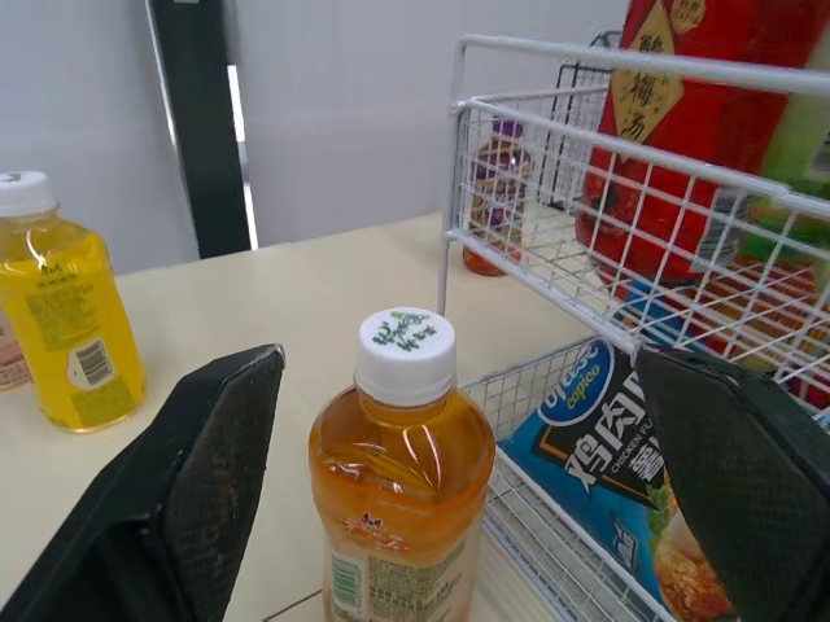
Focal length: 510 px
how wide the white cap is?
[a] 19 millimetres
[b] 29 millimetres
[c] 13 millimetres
[b]
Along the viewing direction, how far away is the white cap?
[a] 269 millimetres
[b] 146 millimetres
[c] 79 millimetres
[b]
